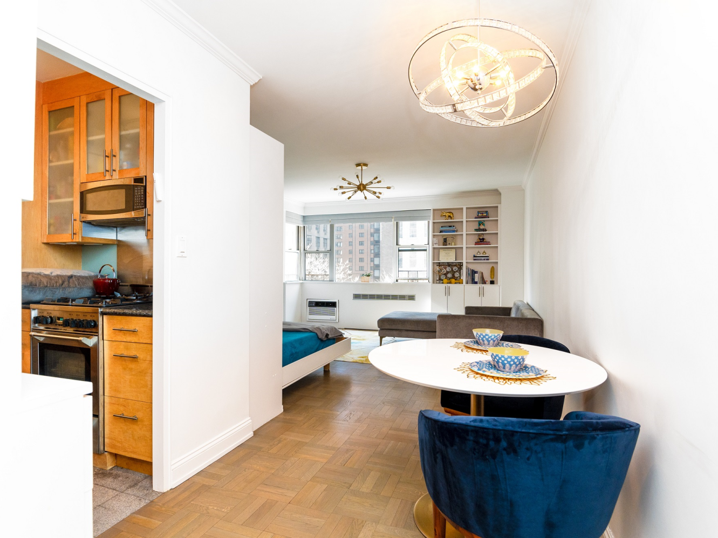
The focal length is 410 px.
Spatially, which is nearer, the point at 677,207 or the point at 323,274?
the point at 677,207

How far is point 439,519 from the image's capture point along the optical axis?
1.65 m

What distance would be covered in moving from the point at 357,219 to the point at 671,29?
23.4ft

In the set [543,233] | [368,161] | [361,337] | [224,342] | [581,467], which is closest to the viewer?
[581,467]

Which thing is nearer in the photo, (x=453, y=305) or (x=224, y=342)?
(x=224, y=342)

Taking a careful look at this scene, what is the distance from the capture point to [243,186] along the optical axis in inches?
111

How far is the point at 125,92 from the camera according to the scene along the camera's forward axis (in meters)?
2.63

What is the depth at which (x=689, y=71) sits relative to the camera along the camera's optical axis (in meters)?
1.07

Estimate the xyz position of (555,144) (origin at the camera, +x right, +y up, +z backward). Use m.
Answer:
(1.57, 1.00, -3.32)

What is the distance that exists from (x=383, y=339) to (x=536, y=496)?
5.47 metres

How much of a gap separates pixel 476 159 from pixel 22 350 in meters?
4.92

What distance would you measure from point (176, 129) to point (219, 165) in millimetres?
388

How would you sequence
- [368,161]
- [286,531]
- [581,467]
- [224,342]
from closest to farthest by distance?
1. [581,467]
2. [286,531]
3. [224,342]
4. [368,161]

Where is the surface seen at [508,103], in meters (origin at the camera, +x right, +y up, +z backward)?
(0.77, 0.86, -2.14)

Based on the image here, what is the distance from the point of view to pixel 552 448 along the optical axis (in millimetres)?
1104

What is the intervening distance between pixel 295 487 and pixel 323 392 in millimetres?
1727

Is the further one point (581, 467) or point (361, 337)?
point (361, 337)

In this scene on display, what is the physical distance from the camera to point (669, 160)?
1.17 metres

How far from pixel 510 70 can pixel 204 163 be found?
5.68 feet

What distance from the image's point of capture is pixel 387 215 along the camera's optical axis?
317 inches

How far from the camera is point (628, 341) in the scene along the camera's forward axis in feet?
4.99

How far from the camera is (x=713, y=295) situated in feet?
3.12

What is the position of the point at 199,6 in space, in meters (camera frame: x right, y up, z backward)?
(-0.84, 1.37, -2.12)
